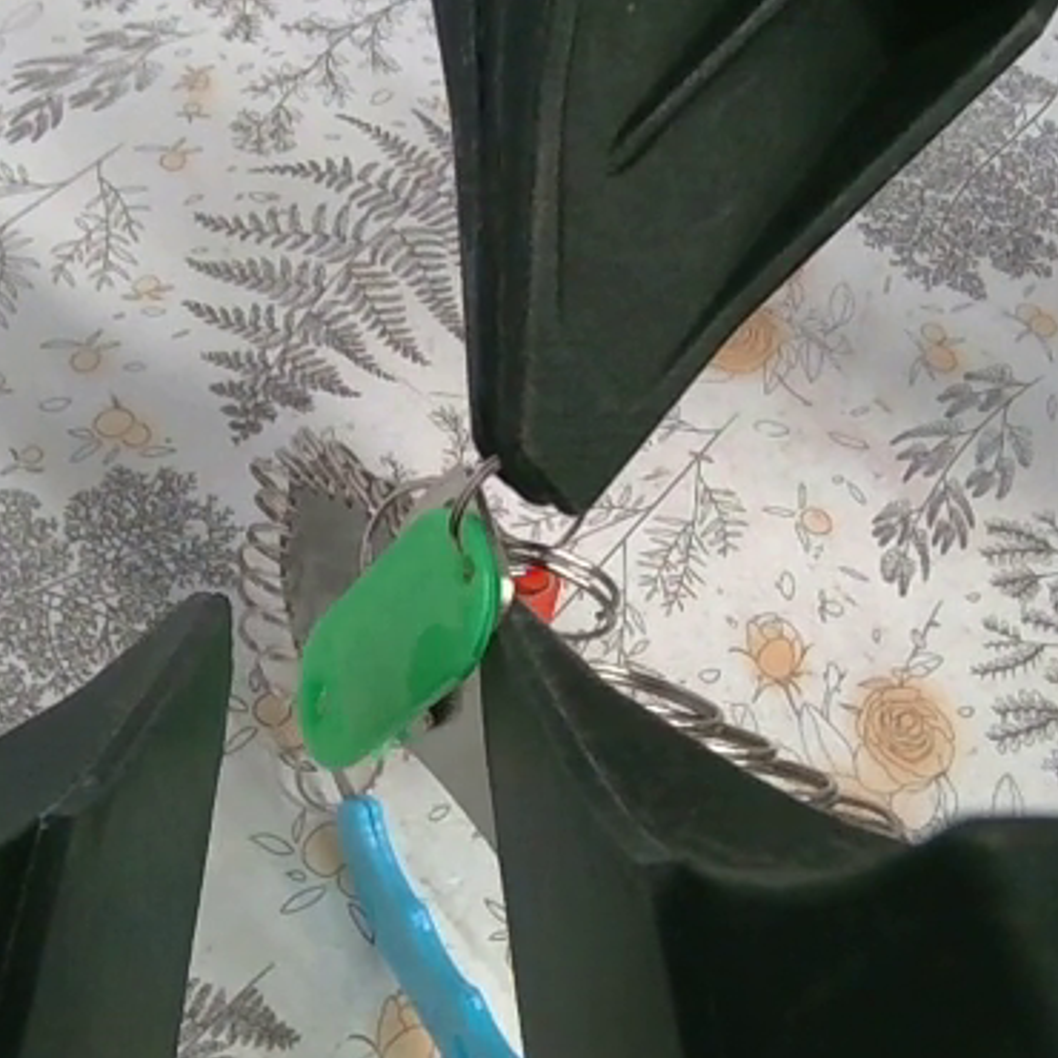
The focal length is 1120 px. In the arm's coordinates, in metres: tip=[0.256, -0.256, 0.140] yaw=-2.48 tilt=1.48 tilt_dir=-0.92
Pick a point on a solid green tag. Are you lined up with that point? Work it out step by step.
Solid green tag: pixel (401, 641)
Going straight down, the gripper lands at: (350, 616)
Gap right in the picture ~ 0.005 m
Gap up in the picture ~ -0.009 m
Picture right, in the arm's axes = (cos(yaw), sin(yaw)) = (cos(-2.48), sin(-2.48)) = (-0.789, -0.614)
Picture up, in the arm's axes = (-sin(yaw), cos(yaw)) = (0.614, -0.789)
Move = gap right * picture right + gap up * picture up = 0.005 * (-0.789, -0.614) + (-0.009) * (0.614, -0.789) = (-0.009, 0.004) m
New position = tip + move = (0.256, -0.256) + (-0.009, 0.004) = (0.247, -0.252) m
Length of the move = sqrt((-0.009)**2 + 0.004**2) = 0.010 m
Lined up (within 0.02 m)? 0.010 < 0.02, so yes
